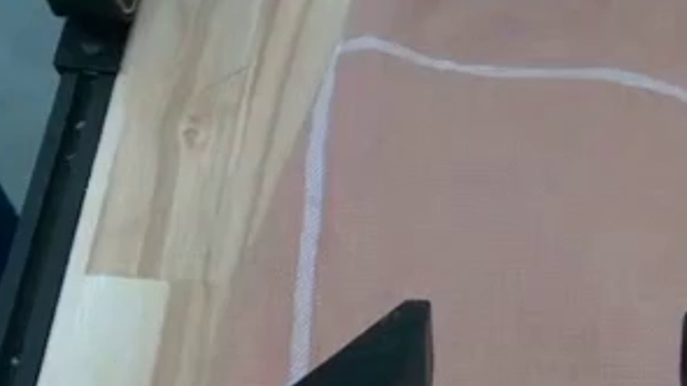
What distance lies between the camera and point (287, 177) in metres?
0.30

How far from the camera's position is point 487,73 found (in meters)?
0.32

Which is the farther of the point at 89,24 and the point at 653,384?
the point at 89,24

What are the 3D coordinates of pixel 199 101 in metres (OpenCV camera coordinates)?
(-0.056, -0.037, 0.320)

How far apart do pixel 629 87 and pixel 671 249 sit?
78 millimetres

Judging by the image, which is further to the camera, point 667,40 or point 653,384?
point 667,40

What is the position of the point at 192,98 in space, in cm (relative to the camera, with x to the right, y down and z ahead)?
(-5.9, -3.8, 32.1)

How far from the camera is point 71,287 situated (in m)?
0.29

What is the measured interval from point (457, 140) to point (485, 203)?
0.099ft

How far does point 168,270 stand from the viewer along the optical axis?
291 millimetres

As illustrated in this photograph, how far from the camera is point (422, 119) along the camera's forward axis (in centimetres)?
31.5

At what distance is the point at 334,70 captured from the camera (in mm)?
325

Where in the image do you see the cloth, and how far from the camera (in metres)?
(676,252), 0.287 metres

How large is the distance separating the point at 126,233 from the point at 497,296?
140 millimetres

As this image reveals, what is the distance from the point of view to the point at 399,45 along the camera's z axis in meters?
0.33

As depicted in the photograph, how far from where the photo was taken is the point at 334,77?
0.32 m

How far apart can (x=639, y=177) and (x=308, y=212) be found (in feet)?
0.45
